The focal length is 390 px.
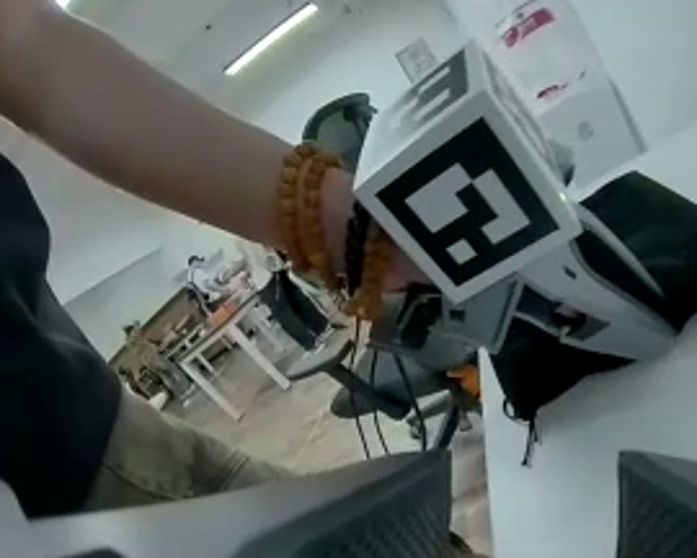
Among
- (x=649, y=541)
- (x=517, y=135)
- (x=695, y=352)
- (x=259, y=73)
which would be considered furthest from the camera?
(x=259, y=73)

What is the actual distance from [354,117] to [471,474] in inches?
52.35

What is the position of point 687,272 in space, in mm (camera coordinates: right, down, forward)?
(208, -2, 179)

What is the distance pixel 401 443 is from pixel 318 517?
6.339 feet

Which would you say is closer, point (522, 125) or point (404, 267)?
point (522, 125)

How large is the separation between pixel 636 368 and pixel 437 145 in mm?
196

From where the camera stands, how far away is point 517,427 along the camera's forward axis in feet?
0.799

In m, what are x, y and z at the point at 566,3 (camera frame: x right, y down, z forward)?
(0.654, -0.969, 1.005)

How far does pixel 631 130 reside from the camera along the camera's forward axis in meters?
1.031

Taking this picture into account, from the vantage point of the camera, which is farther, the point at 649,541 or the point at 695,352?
the point at 695,352

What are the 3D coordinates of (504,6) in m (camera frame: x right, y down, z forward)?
(0.465, -0.977, 1.124)

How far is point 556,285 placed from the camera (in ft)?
0.526

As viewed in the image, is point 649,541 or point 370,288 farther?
point 370,288

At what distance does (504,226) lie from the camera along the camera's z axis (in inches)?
5.42

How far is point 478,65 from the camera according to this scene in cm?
13.0

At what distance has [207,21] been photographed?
4.042 metres

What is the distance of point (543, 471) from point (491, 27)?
1498 millimetres

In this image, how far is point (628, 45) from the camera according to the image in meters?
0.776

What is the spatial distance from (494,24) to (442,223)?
1.441 meters

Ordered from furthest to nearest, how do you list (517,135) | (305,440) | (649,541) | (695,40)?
(305,440) > (695,40) > (517,135) > (649,541)

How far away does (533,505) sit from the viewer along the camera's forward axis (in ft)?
0.620

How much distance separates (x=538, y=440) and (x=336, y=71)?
18.552 feet

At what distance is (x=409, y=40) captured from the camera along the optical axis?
4.678 metres
